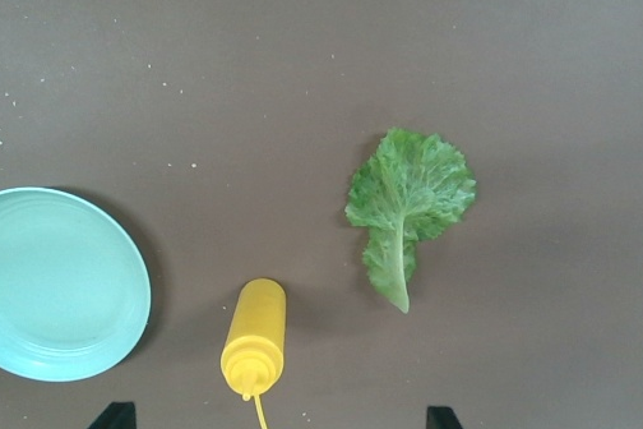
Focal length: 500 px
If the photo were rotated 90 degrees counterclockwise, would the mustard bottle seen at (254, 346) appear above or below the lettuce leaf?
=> below
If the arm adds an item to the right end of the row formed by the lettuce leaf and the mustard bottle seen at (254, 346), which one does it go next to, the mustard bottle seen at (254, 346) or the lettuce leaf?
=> the lettuce leaf
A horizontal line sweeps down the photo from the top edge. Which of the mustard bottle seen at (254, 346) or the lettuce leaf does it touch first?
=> the lettuce leaf
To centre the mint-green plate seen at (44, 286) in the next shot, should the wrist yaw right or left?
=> left
